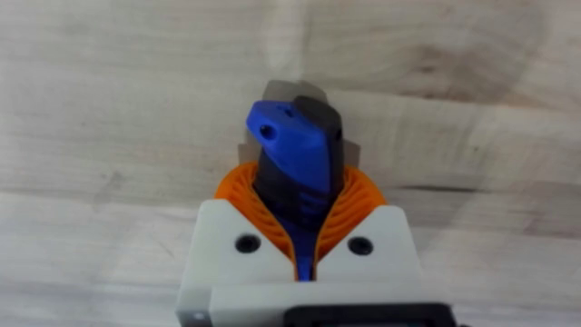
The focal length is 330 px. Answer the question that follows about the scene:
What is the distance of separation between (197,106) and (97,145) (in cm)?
6.6

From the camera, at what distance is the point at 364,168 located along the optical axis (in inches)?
7.71

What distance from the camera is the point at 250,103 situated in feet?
0.57

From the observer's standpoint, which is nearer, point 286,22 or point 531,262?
point 286,22

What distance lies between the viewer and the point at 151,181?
203 mm

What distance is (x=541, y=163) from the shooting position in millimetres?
193

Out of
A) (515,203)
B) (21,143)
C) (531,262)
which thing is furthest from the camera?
(531,262)

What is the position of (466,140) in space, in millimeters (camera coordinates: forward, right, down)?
(185, 96, -10)

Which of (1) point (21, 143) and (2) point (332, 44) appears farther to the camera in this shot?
(1) point (21, 143)

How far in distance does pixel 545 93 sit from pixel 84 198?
0.27 meters

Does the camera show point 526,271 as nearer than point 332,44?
No

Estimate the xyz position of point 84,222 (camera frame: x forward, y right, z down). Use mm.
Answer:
(223, -141, 43)

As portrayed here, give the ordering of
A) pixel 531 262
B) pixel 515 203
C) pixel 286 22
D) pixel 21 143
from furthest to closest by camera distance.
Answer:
pixel 531 262, pixel 515 203, pixel 21 143, pixel 286 22

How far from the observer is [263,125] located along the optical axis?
0.529 feet

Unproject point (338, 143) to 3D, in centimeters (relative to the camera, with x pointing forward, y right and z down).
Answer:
(16.3, 2.1, -0.7)

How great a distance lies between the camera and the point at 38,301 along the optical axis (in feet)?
0.90

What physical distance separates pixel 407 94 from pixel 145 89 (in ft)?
0.44

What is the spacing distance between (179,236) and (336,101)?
0.470 ft

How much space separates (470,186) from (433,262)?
71 mm

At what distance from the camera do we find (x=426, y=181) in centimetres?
20.1

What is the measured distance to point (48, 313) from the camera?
283 millimetres

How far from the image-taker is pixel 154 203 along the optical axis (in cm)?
21.3

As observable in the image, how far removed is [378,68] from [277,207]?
85 mm
